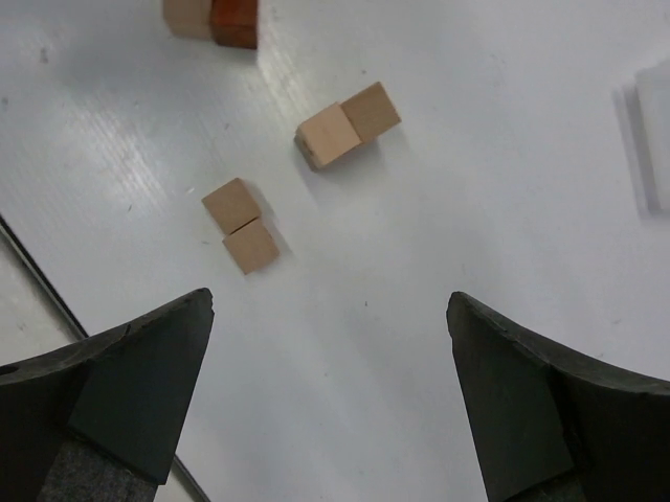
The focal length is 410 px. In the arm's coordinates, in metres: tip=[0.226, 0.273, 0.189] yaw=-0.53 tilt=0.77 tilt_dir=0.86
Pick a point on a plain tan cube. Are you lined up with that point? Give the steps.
Plain tan cube: at (252, 248)
Where the gripper would land if lowered vertically: (299, 245)
Error right in the image ≈ -0.035 m
Error up in the image ≈ 0.002 m
Image right, in the arm's axes = (cos(yaw), sin(yaw)) = (cos(-0.53), sin(-0.53)) = (0.863, -0.506)
Image up, in the arm's axes = (-sin(yaw), cos(yaw)) = (0.506, 0.863)
Move = error right · image right + error up · image up = -0.035 · (0.863, -0.506) + 0.002 · (0.506, 0.863) = (-0.029, 0.019) m
Goal = tip + move = (0.226, 0.273) + (-0.029, 0.019) = (0.197, 0.292) m
Length of the move = √((-0.029)² + 0.019²) = 0.035 m
Lined up (within 0.02 m)? 0.035 ≥ 0.02, so no
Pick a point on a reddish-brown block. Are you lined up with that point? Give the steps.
Reddish-brown block: at (233, 20)
Where the gripper would land if lowered vertically: (299, 245)
Error right in the image ≈ -0.043 m
Error up in the image ≈ 0.150 m
Image right, in the arm's axes = (cos(yaw), sin(yaw)) = (cos(-0.53), sin(-0.53)) = (0.863, -0.506)
Image up, in the arm's axes = (-sin(yaw), cos(yaw)) = (0.506, 0.863)
Move = error right · image right + error up · image up = -0.043 · (0.863, -0.506) + 0.150 · (0.506, 0.863) = (0.039, 0.151) m
Goal = tip + move = (0.226, 0.273) + (0.039, 0.151) = (0.265, 0.424) m
Length of the move = √(0.039² + 0.151²) = 0.156 m
Lined up (within 0.02 m)? 0.156 ≥ 0.02, so no
